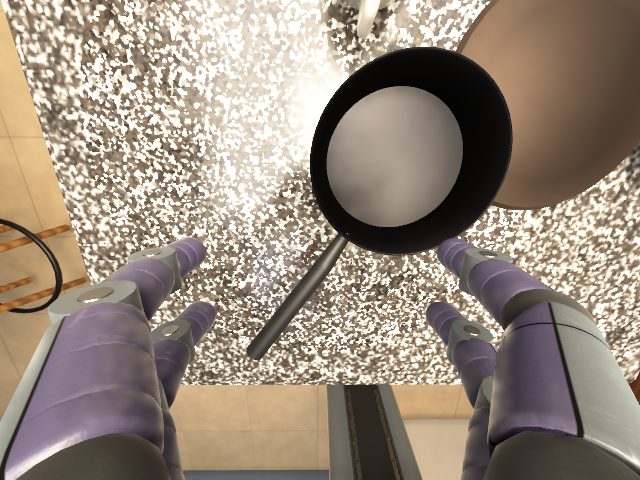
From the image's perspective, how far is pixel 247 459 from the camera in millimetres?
1840

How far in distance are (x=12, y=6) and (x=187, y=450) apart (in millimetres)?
2528

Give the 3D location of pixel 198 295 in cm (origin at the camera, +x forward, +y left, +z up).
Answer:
(32.8, 17.0, -7.7)

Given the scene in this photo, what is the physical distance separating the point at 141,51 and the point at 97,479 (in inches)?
13.68

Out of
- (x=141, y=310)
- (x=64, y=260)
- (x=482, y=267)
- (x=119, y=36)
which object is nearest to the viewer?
(x=141, y=310)

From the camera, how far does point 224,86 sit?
253mm

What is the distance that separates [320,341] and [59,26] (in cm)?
46.6

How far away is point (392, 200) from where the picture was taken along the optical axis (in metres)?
0.282

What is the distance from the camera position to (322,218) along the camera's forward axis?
0.297 metres

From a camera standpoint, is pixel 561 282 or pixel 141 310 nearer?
pixel 141 310

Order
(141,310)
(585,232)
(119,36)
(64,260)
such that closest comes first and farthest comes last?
1. (141,310)
2. (119,36)
3. (585,232)
4. (64,260)

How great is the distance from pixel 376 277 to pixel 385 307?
5.0 centimetres

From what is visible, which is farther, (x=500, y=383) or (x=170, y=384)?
(x=170, y=384)

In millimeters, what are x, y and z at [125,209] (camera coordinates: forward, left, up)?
(292, 241, 38)

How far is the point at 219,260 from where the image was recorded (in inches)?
12.33

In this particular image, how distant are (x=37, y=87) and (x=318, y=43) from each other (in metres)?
0.304

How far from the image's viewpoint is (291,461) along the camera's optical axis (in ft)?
6.072

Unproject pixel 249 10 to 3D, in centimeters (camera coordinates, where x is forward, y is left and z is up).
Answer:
(23.4, 7.0, 22.8)

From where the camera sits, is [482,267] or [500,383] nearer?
[500,383]

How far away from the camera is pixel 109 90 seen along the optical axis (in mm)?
254

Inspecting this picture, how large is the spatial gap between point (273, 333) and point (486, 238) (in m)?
0.292

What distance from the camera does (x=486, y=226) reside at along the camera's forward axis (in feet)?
0.990

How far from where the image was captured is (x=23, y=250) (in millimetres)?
1318
